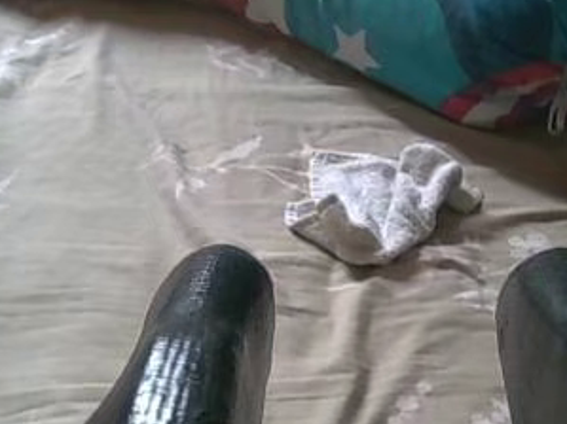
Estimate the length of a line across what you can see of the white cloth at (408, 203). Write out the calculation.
Real size ≈ 19.6 cm
Edge pixels: (284, 215), (482, 196)
Size in the image = sqrt((482 - 284)^2 + (215 - 196)^2) = 199 px
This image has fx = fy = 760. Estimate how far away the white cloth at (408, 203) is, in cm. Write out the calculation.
Distance from the camera = focal length * real size / size in the image = 760 * 19.6 / 199 = 74.9 cm
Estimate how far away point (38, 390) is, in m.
0.523
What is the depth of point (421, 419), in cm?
54.5
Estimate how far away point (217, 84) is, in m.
0.858
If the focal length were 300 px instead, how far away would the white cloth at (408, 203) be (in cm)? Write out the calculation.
Distance from the camera = focal length * real size / size in the image = 300 * 19.6 / 199 = 29.5 cm
